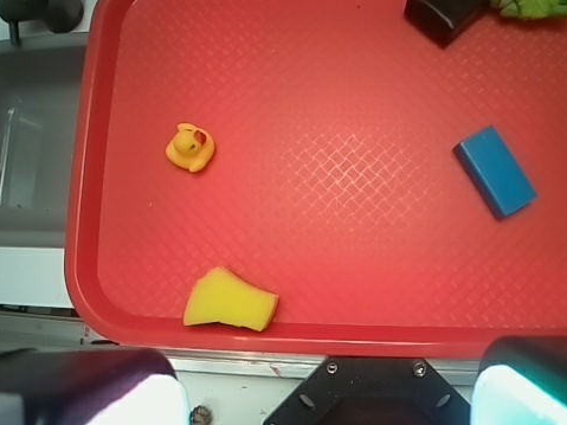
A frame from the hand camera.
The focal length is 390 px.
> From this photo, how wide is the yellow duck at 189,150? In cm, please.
2.9 cm
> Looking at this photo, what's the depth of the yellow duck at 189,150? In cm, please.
27.2 cm
